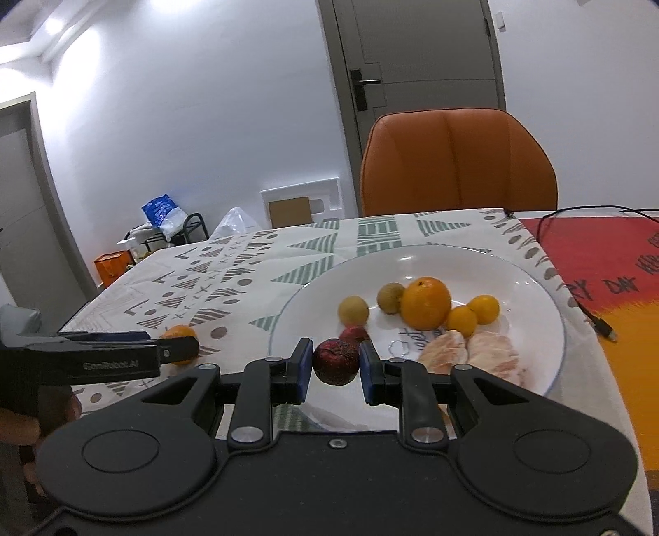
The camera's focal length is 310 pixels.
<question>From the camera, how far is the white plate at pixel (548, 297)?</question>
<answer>0.186 m.</answer>
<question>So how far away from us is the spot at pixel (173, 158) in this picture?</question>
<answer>1.673 m.</answer>
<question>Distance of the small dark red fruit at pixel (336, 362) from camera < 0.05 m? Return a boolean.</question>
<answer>False</answer>
